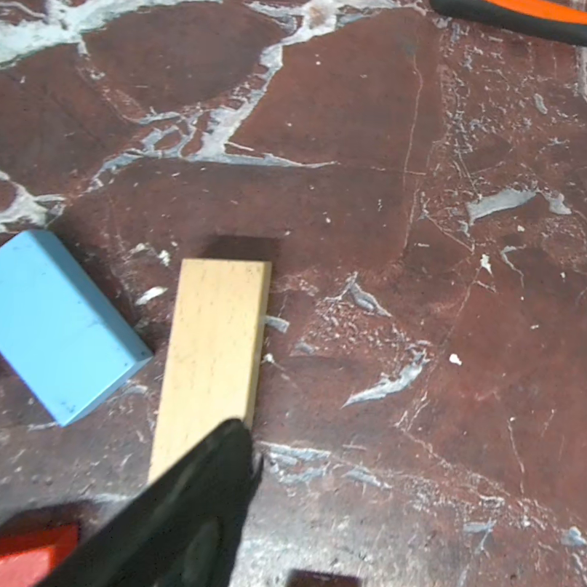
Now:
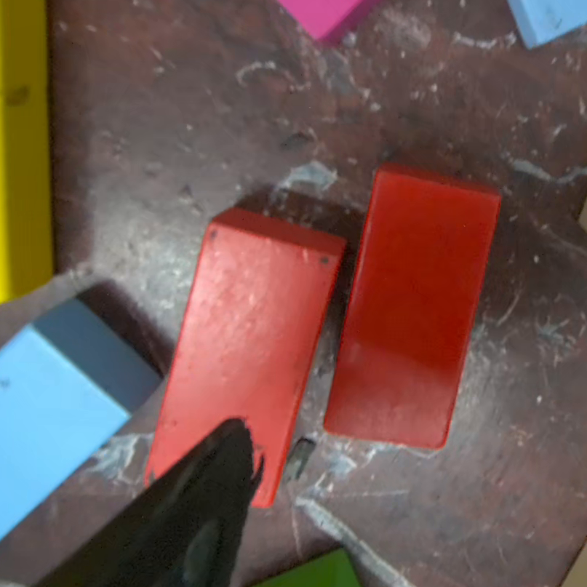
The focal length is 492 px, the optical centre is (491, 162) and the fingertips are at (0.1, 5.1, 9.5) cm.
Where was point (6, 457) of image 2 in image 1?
out of view
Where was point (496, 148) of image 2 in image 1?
[77, 493]
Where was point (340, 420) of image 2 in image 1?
out of view
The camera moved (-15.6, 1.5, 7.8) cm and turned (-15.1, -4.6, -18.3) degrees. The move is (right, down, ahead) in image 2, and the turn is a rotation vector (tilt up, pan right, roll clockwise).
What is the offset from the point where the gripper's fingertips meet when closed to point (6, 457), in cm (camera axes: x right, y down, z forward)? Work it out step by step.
In image 1: out of view, so can't triangulate
Depth ≈ 10.8 cm
Right of the camera ≈ -10.7 cm
Down from the camera ≈ 6.1 cm
From the fingertips = (right, down, depth) − fingertips = (-10.7, 6.1, 10.8) − (0.1, 5.1, 9.5) = (-10.8, 1.0, 1.3) cm
Between the fingers? no
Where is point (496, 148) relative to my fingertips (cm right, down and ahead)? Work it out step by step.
In image 1: (77, 493)
Lens distortion: small
Corrected for the turn = (77, 493) rotated by (15.1, 4.6, 18.3) degrees = (123, 205)
Disparity in x = 123 − 496 = -373 px
Pixels from centre = 123 − 491 = -368 px
Depth = (focal length × move right − pixels from centre × move ahead) / disparity = (492 × (-15.6) − (-368) × 7.8) / (-373) = (-7675.2 − (-2870.4)) / (-373) = -4804.8 / (-373) = 12.9 cm
Right of the camera = (x − centre x) × depth / focal length = (496 − 491) × 12.9 / 492 = 0.1 cm
Down from the camera = (y − centre y) × depth / focal length = (148 − 162) × 12.9 / 492 = -0.4 cm
From the fingertips = (right, down, depth) − fingertips = (0.1, -0.4, 12.9) − (0.1, 5.1, 9.5) = (0.0, -5.5, 3.4) cm
Between the fingers? no
